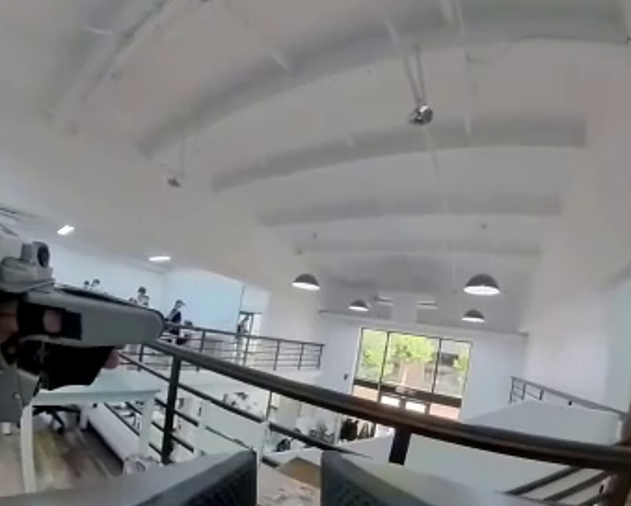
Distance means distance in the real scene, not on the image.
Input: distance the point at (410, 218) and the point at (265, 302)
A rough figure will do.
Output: ~3.8 metres.
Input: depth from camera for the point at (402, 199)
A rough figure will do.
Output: ~5.3 metres.
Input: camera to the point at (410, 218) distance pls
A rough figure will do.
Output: ~5.5 metres.
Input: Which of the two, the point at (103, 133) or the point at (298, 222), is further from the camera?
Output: The point at (298, 222).
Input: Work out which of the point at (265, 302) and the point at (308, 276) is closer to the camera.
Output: The point at (308, 276).
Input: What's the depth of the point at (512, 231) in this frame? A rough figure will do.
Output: ~5.0 metres.
